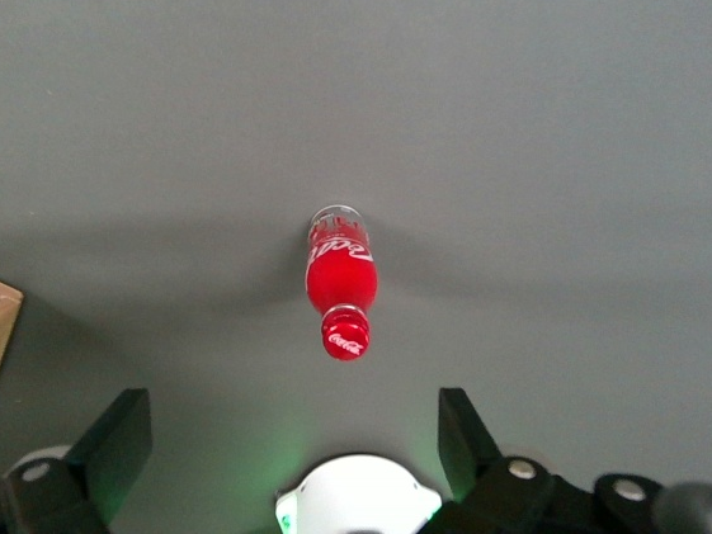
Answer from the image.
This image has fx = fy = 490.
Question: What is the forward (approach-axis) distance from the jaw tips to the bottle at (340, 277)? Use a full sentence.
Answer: The approach depth from the fingertips to the bottle at (340, 277) is about 17.2cm.

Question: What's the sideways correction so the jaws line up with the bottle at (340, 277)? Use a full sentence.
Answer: To line the gripper up with the bottle at (340, 277), it needs to move 2.3cm to the right.

